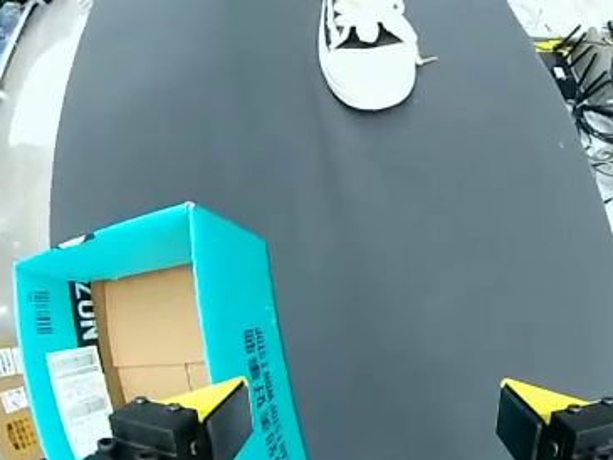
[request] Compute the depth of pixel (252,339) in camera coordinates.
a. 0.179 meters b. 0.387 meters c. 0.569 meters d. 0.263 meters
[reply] d
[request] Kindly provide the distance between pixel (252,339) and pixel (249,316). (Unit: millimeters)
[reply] 18 millimeters.
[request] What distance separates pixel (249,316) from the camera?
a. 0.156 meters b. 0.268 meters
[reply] b
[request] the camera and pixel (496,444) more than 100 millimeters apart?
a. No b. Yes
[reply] b
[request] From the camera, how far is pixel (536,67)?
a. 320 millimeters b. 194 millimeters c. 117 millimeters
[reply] a
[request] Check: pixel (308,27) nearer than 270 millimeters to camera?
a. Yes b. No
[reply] b
